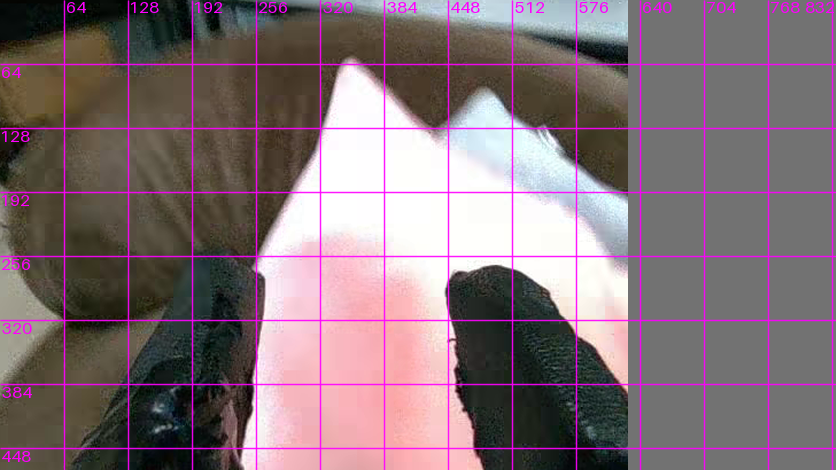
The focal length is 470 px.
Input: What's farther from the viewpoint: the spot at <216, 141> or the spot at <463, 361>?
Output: I'd go with the spot at <216, 141>.
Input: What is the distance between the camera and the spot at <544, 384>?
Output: It's roughly 62 mm from the lens.
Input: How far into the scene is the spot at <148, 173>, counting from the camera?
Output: Roughly 624 mm from the viewpoint.
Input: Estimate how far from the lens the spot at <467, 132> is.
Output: It's about 463 mm away.
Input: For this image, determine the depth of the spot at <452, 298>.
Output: I'd say 100 mm.
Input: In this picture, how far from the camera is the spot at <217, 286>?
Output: Around 78 mm.
